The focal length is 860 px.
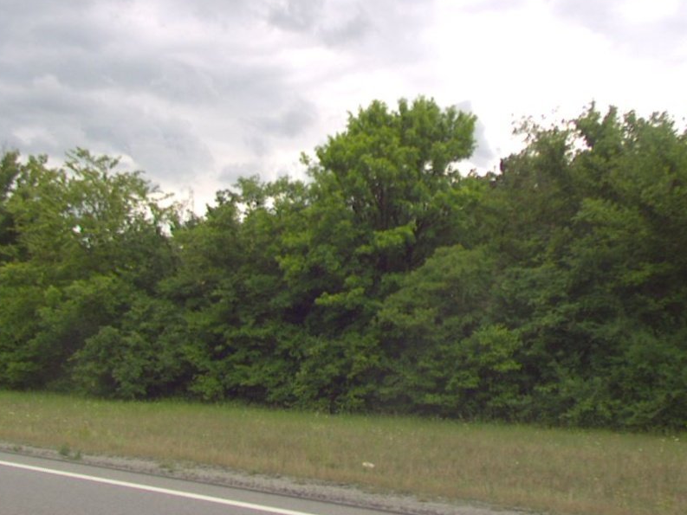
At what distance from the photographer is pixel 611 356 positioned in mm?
19652

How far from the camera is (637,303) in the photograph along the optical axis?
20.0 metres

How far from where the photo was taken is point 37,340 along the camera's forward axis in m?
34.2

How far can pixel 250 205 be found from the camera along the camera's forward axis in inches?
1266

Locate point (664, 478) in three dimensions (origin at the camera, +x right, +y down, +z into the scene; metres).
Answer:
(4.47, 3.00, 12.00)

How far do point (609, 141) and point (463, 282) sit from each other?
4768 millimetres

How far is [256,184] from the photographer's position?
90.5ft

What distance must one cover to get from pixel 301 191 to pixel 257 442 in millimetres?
12944

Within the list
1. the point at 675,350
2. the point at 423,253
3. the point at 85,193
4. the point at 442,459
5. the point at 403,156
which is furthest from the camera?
the point at 85,193

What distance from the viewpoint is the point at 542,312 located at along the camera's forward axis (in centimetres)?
2015

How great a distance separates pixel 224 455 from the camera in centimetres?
1357

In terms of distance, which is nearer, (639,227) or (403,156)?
(639,227)

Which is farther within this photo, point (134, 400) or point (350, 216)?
point (134, 400)

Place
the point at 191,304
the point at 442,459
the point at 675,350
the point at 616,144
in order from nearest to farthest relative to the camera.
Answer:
the point at 442,459, the point at 675,350, the point at 616,144, the point at 191,304

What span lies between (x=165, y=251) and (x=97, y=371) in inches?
188

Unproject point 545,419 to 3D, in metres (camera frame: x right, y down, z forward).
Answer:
(4.56, 3.57, 19.45)

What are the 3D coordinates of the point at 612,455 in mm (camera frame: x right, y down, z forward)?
(4422, 3179, 14173)

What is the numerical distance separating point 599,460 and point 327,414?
1083 centimetres

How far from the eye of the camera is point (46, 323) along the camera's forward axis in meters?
29.9

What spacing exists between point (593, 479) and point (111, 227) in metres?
23.0

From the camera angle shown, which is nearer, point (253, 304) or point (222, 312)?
point (222, 312)

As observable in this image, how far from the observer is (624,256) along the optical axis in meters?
20.1

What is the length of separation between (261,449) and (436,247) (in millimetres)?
11285
